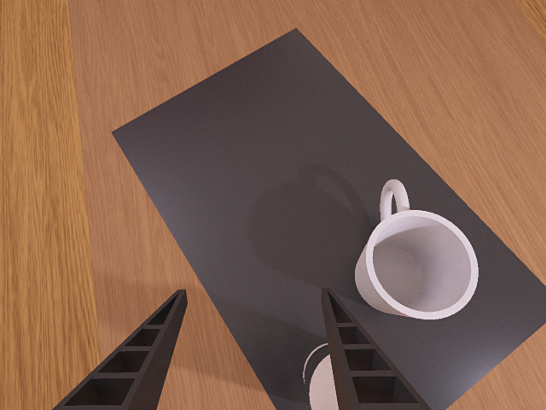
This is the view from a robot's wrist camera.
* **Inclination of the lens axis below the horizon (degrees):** 70
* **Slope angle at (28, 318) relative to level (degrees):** 0
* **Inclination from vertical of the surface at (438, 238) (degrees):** 5
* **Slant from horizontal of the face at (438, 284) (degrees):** 85
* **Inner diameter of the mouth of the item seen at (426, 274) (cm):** 7.1
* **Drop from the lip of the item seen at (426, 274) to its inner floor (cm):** 7.5
